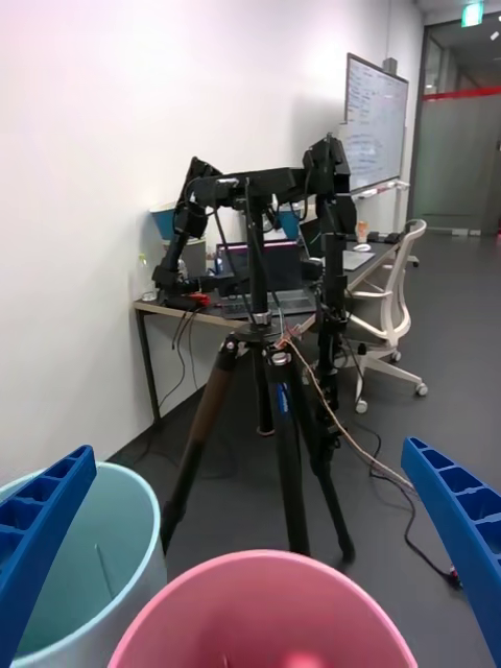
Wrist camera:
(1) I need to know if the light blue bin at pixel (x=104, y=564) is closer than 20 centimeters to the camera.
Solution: no
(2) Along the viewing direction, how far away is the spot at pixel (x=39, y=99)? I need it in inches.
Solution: 51.2
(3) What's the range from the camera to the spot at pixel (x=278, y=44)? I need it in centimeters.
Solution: 241.9
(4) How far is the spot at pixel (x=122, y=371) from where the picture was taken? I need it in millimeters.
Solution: 1835
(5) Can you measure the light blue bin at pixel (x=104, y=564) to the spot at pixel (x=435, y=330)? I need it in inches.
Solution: 119.5
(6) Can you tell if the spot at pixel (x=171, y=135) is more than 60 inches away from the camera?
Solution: yes
